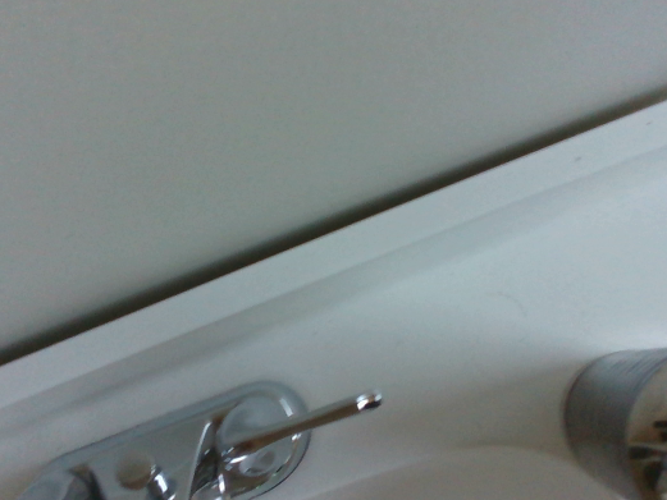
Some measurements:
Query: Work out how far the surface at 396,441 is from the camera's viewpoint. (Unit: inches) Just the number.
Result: 14.4
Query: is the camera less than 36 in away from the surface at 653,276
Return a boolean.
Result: True
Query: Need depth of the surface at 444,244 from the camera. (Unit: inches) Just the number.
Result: 14.1
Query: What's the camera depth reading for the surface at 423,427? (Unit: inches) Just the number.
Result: 14.4
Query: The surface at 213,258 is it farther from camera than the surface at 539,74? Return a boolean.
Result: True
